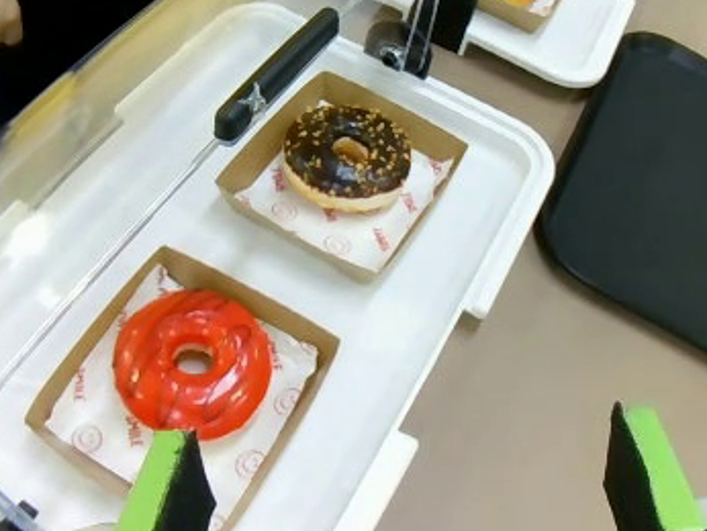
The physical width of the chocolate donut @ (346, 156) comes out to 8.9 centimetres.
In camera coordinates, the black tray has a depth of 59.0 centimetres.
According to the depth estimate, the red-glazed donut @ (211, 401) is 39.2 centimetres from the camera.
